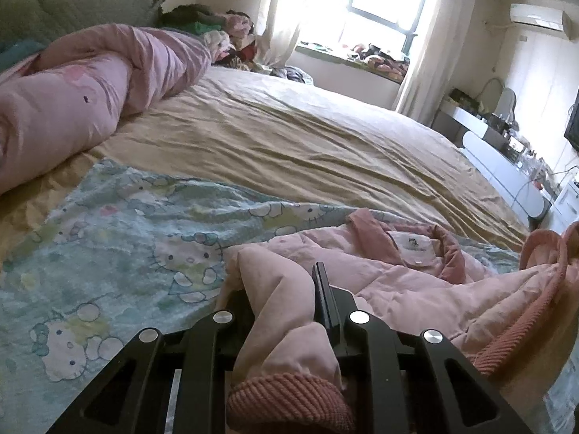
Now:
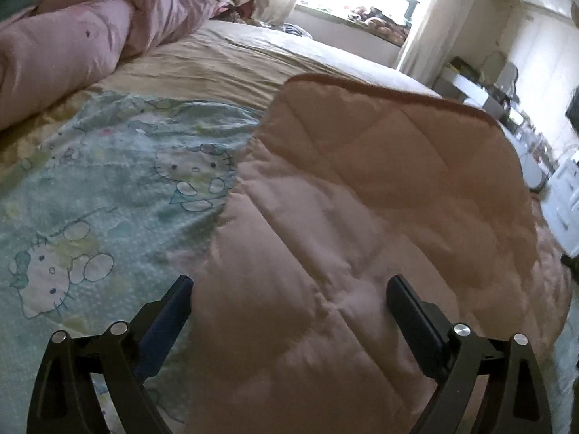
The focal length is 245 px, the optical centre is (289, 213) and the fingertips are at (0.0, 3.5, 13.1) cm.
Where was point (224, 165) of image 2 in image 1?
[217, 255]
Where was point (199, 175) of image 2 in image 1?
[193, 265]
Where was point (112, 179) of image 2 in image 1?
[116, 265]
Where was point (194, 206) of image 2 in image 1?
[189, 298]
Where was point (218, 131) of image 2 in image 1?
[211, 216]
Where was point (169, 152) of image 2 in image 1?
[166, 241]
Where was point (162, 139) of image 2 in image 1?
[159, 223]
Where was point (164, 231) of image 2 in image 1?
[165, 320]
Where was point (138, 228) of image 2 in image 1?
[142, 317]
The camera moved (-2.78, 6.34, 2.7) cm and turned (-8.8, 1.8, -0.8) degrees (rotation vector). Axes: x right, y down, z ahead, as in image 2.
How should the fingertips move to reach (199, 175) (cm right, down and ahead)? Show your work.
Same point in image 1: (193, 265)
Lens distortion: too large to triangulate
Estimated depth ~ 26.2 cm
Right of the camera ~ -10.2 cm
Down from the camera ~ -4.4 cm
From the fingertips = (right, down, depth) - fingertips = (-10.2, -4.4, 26.2) - (0.0, 3.5, 13.1) = (-10.2, -7.9, 13.1) cm
Would the fingertips close on that exact spot? no
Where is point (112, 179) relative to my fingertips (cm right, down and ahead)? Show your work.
Same point in image 1: (116, 265)
Lens distortion: too large to triangulate
Estimated depth ~ 22.3 cm
Right of the camera ~ -20.2 cm
Down from the camera ~ -3.9 cm
From the fingertips = (right, down, depth) - fingertips = (-20.2, -3.9, 22.3) - (0.0, 3.5, 13.1) = (-20.2, -7.4, 9.2) cm
Would the fingertips close on that exact spot? no
